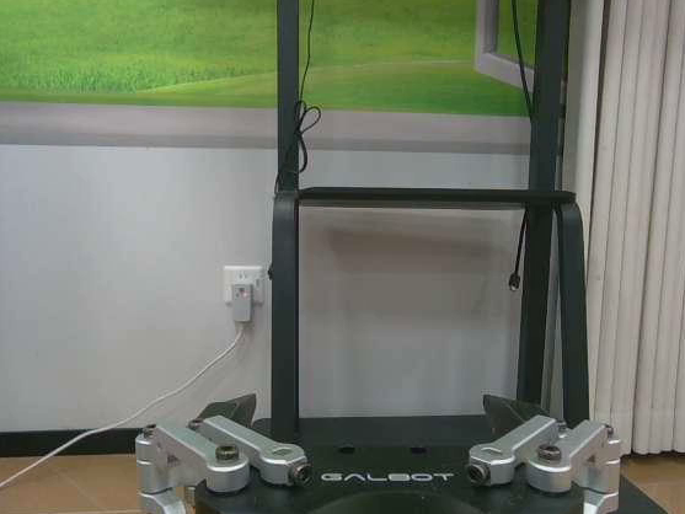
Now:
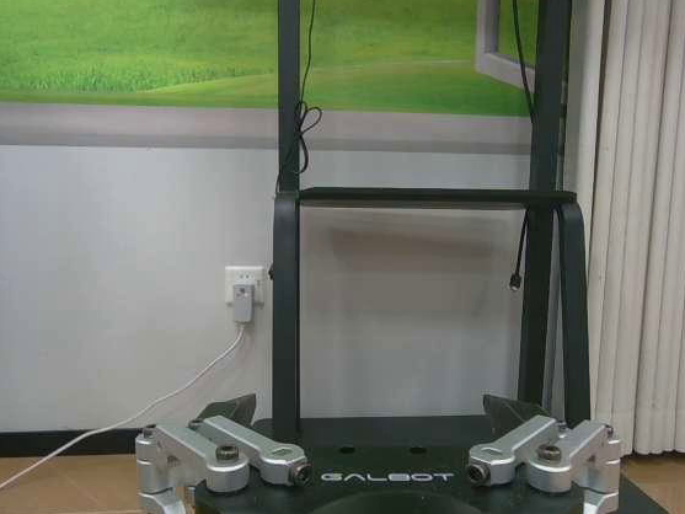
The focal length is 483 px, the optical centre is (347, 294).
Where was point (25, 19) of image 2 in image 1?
[24, 18]
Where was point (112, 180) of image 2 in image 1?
[111, 179]
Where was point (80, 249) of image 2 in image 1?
[79, 248]
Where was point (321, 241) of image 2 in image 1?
[320, 241]
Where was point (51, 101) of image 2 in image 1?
[49, 101]
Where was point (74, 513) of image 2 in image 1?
[73, 513]
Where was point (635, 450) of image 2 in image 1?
[634, 450]
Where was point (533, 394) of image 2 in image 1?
[532, 394]
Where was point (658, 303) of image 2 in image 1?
[657, 303]
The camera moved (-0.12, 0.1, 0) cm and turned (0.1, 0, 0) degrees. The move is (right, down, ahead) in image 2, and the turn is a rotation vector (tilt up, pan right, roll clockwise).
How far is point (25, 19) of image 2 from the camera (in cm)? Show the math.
Match in image 1: (24, 18)
Lens distortion: small
With the camera's turn undone = (24, 18) rotated by (-0.1, 0, 0) degrees = (24, 19)
Parallax in x = 24 - 25 = -1 px, too small to triangulate
Depth by eye: about 94.7 cm
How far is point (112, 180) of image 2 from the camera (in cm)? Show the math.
Match in image 1: (111, 179)
Lens distortion: small
With the camera's turn undone = (111, 179) rotated by (-0.1, 0, 0) degrees = (111, 180)
Parallax in x = 111 - 112 = -1 px, too small to triangulate
Depth by eye: about 100.6 cm
